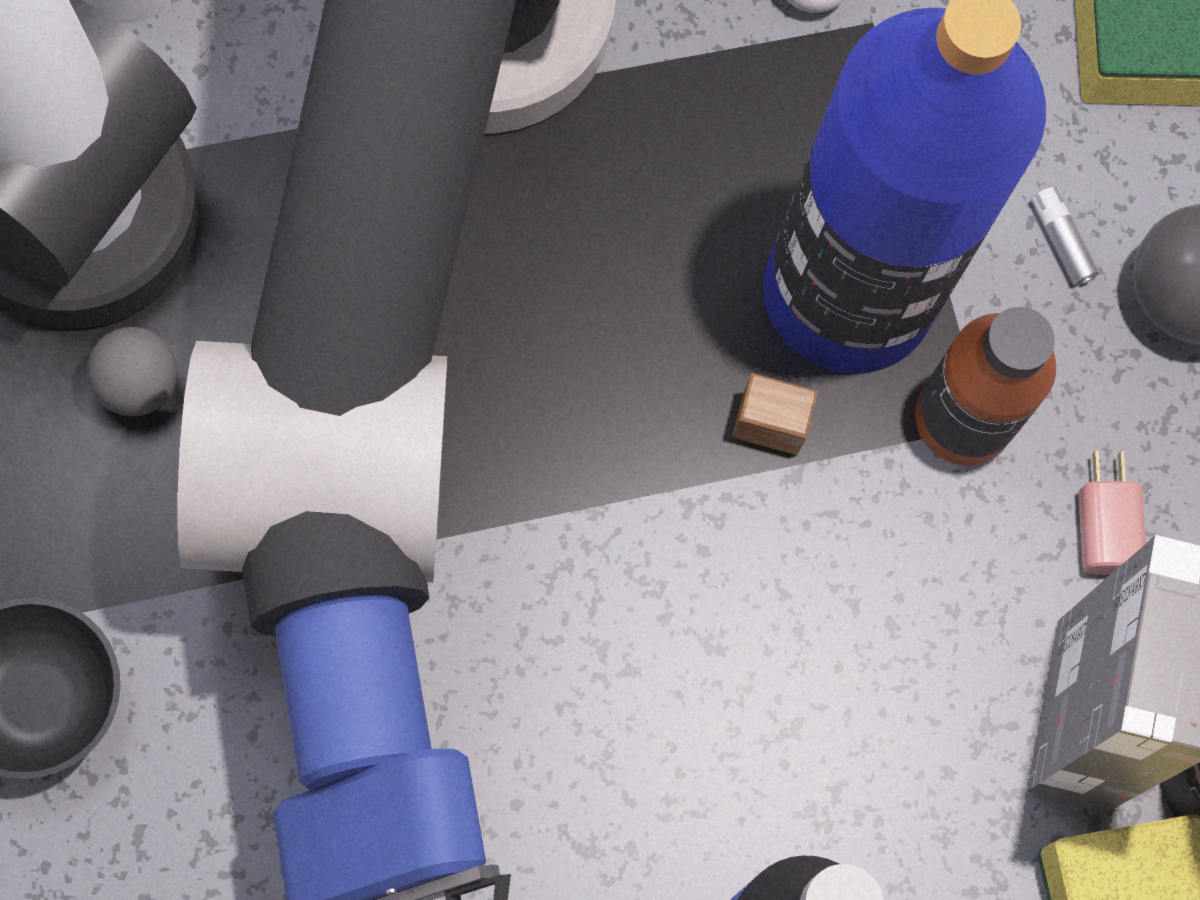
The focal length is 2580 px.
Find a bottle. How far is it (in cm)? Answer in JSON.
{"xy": [903, 182], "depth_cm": 106.0}
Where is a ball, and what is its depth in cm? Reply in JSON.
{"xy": [132, 371], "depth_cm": 121.6}
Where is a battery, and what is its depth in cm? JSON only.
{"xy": [1065, 236], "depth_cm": 130.0}
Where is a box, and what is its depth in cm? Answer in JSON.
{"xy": [1124, 683], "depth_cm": 108.6}
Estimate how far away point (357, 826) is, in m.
1.096
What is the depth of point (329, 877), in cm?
110.5
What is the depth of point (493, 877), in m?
1.060
